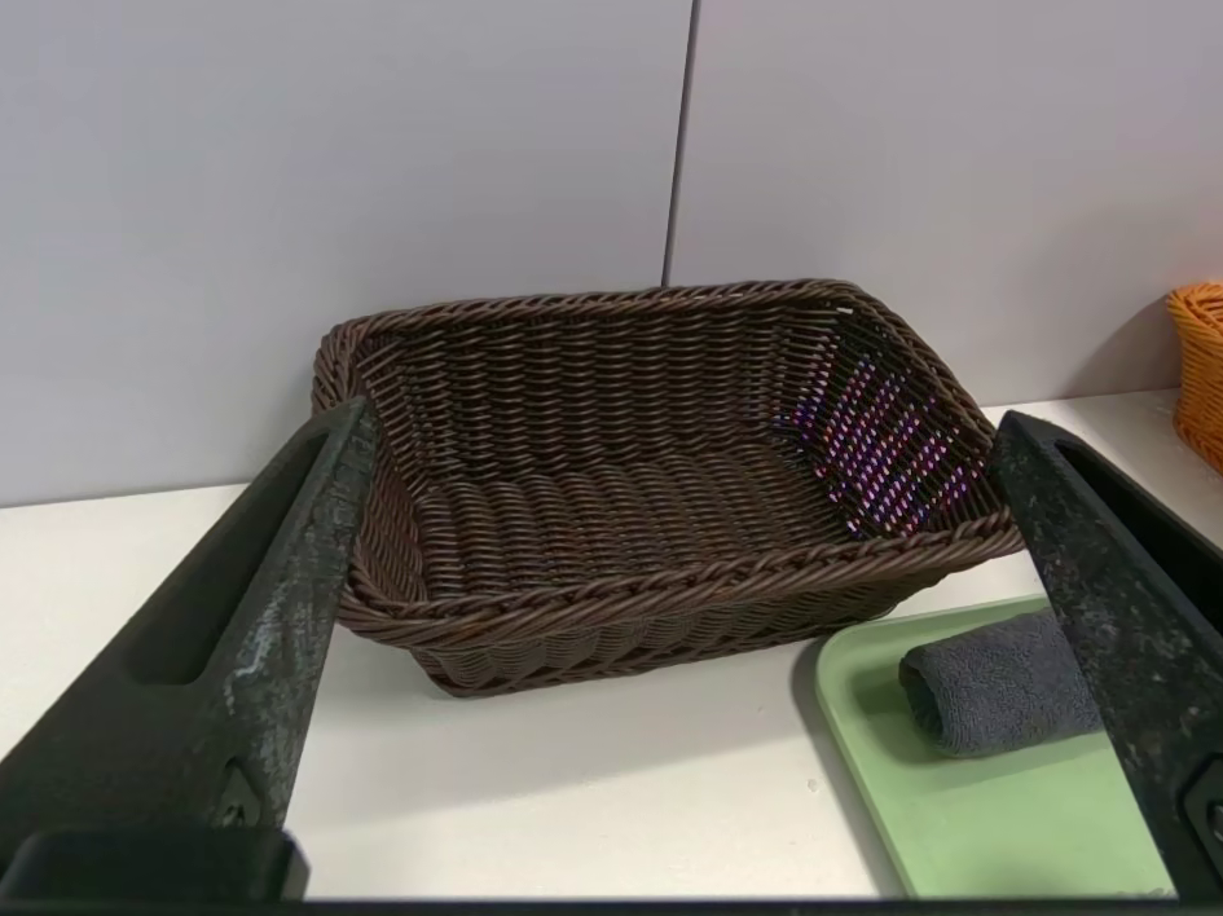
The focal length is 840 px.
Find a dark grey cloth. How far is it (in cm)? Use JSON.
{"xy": [995, 687], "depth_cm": 33.9}
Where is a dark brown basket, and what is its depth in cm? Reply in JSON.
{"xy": [678, 484], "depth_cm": 47.0}
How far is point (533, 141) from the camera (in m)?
0.38
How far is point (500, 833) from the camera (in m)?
0.33
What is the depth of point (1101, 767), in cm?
36.1
